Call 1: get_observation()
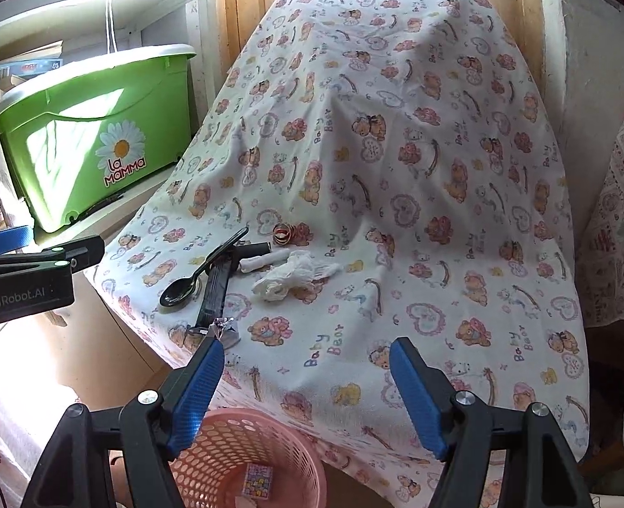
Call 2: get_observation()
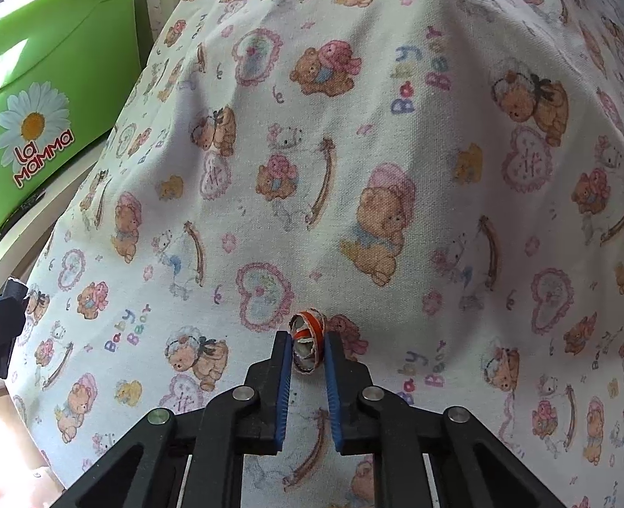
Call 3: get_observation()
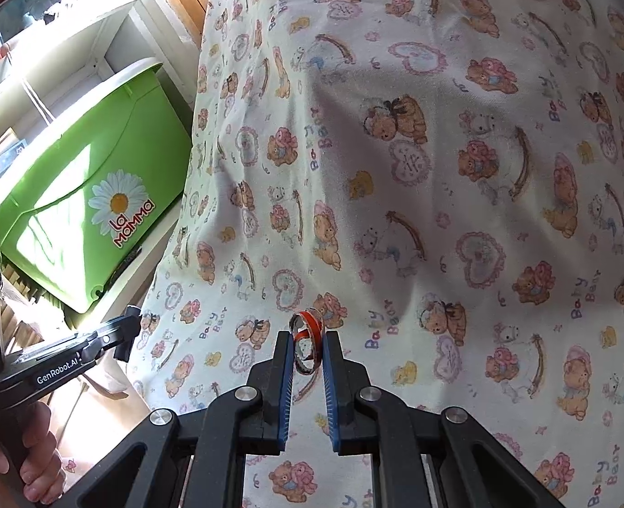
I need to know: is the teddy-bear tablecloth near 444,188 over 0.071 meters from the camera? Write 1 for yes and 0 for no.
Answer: 1
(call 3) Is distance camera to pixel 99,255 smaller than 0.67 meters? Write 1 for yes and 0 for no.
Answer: 1
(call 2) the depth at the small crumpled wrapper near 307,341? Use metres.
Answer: Maybe 0.121 meters.
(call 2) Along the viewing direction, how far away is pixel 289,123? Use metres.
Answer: Around 0.124 meters.
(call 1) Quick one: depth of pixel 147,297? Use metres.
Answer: Roughly 0.240 meters.
